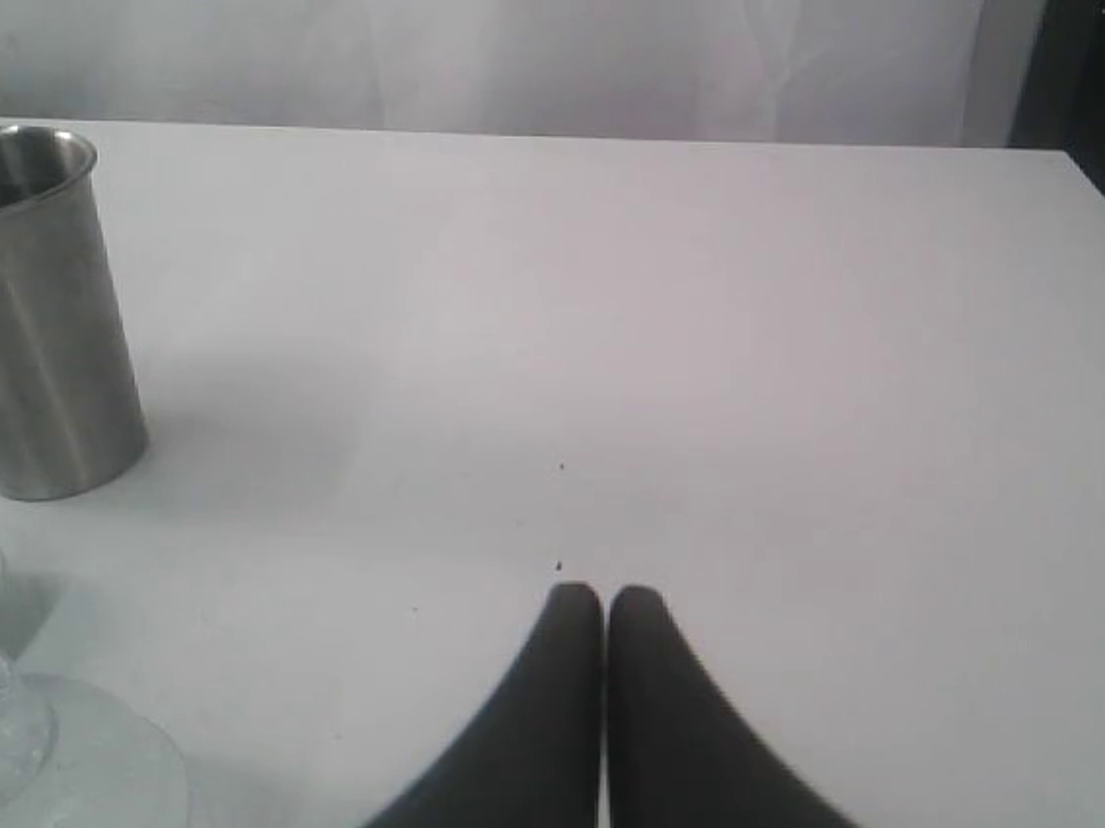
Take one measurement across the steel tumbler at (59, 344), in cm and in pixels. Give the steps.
Physical span ≈ 13.7 cm
Edges: (59, 131), (59, 497)
Apparent span = 497 − 131 = 366 px
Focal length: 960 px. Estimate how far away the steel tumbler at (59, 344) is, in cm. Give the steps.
Depth = focal length × physical span / apparent span = 960 × 13.7 / 366 = 35.9 cm
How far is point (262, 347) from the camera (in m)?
0.47
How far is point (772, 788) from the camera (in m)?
0.07
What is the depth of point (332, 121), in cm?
77.0
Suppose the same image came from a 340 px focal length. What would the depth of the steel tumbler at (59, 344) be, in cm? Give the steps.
Depth = focal length × physical span / apparent span = 340 × 13.7 / 366 = 12.7 cm
